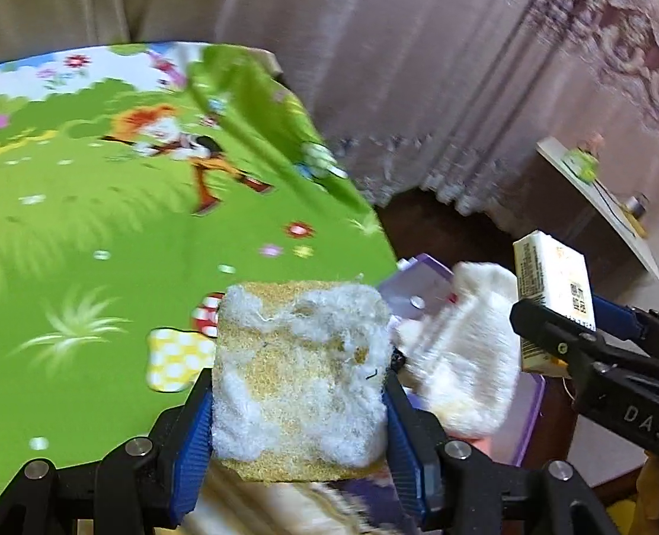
1. What's the distance from my viewpoint to pixel x=584, y=99?
A) 75.9 centimetres
B) 126.2 centimetres
C) 209.9 centimetres
B) 126.2 centimetres
2. So how far away from us is pixel x=245, y=236 in this picture?
A) 82.3 centimetres
B) 37.2 centimetres
C) 55.4 centimetres
D) 122.4 centimetres
B) 37.2 centimetres
3. Give me the range from the camera to pixel x=380, y=115.
A) 98.6 centimetres
B) 65.1 centimetres
A) 98.6 centimetres
4. Can you tell how far pixel x=23, y=338 is from the camera?
A) 20.7 centimetres
B) 4.6 centimetres
C) 12.5 centimetres
D) 7.6 centimetres
A) 20.7 centimetres
5. please estimate depth for pixel x=264, y=381
A) 15.7 centimetres
B) 6.4 centimetres
C) 24.7 centimetres
D) 10.0 centimetres
D) 10.0 centimetres
6. Is pixel x=431, y=441 nearer to the point the photo was taken from than pixel x=393, y=143?
A) Yes
B) No
A) Yes
